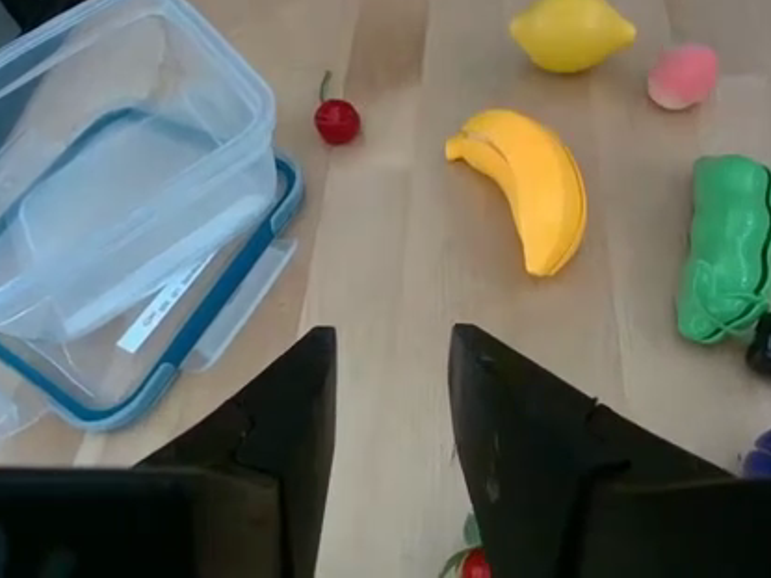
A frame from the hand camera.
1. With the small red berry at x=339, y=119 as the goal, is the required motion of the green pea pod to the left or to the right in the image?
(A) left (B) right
A
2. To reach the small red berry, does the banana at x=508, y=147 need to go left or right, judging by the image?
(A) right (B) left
B
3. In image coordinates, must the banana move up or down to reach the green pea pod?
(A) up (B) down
B
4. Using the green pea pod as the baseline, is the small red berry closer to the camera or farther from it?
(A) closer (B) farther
B
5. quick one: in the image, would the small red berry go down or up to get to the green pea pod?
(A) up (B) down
B
